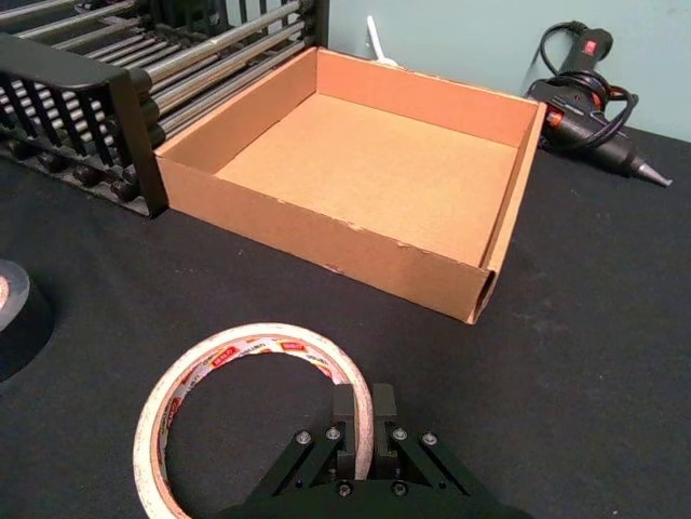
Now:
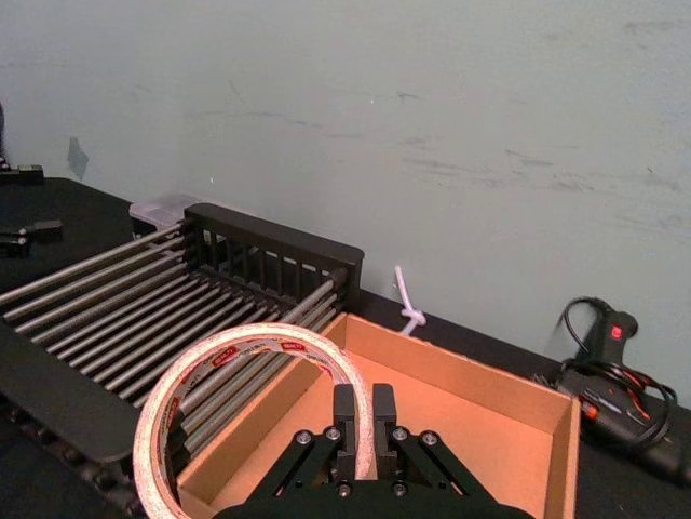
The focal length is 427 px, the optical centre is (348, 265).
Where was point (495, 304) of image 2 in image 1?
[470, 46]
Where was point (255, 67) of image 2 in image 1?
out of view
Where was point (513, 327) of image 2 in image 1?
[487, 71]
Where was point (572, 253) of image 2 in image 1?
out of view
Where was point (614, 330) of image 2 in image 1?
[588, 45]
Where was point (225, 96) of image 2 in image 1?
out of view
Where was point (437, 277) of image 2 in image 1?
[411, 23]
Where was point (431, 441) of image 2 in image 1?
on the gripper
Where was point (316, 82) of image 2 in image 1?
out of view
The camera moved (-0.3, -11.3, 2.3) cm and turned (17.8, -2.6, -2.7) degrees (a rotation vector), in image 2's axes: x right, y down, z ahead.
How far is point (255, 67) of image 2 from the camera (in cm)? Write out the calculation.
Same point in image 1: out of view, so can't triangulate
Depth ≈ 47.8 cm
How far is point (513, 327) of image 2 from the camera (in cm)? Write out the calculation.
Same point in image 1: (487, 71)
Lens distortion: small
Corrected for the turn = (487, 71) rotated by (-17.8, 2.6, 2.7) degrees = (502, 220)
Disparity in y = 220 - 327 = -107 px
Pixels from centre = 220 - 265 = -45 px
Depth = (focal length × move down - pixels from centre × move ahead) / disparity = (427 × (-11.3) - (-45) × 2.3) / (-107) = (-4825.1 - (-103.5)) / (-107) = -4721.6 / (-107) = 44.1 cm
